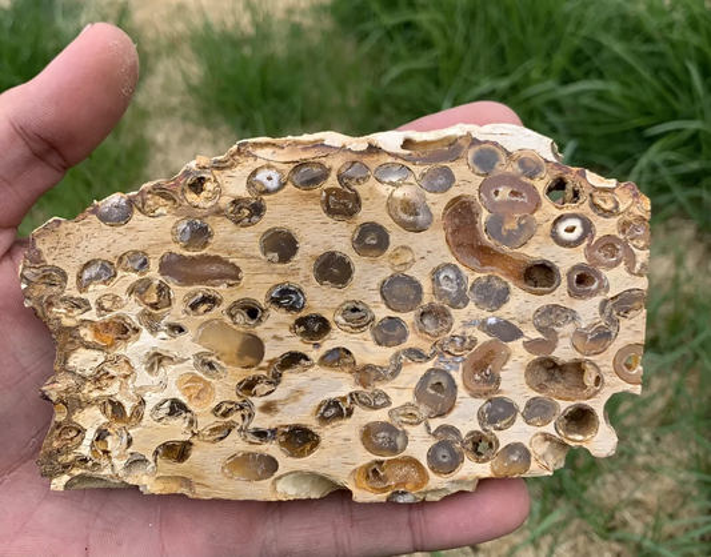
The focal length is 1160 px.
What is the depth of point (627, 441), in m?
0.350
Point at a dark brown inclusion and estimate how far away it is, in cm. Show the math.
Location: (490, 253)
Edges: (443, 215), (551, 291)
Apparent size = √((551 − 443)² + (291 − 215)²) = 132 px
Actual size ≈ 3.2 cm
Distance from the camera = focal length × actual size ÷ apparent size = 1160 × 3.2 ÷ 132 = 28.1 cm
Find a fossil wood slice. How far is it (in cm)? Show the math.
Location: (340, 317)
Edges: (58, 349), (644, 285)
Apparent size = √((644 − 58)² + (349 − 285)²) = 589 px
Actual size ≈ 14.3 cm
Distance from the camera = focal length × actual size ÷ apparent size = 1160 × 14.3 ÷ 589 = 28.2 cm
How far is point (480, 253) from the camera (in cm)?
28.0
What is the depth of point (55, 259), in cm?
27.8
